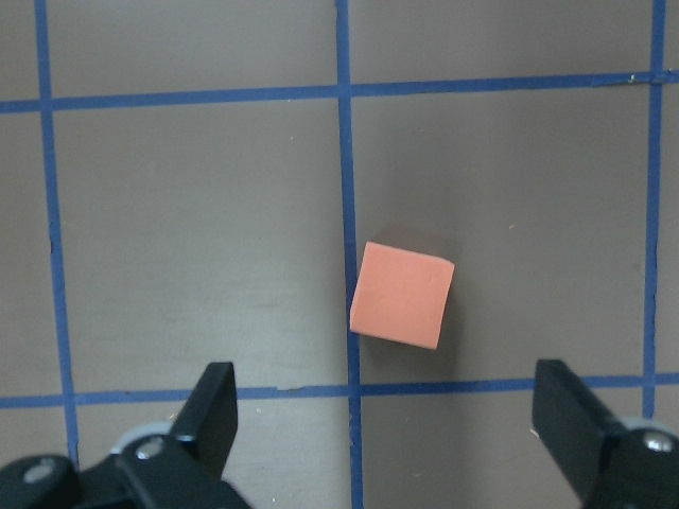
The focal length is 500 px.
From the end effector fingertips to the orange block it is 7 inches.
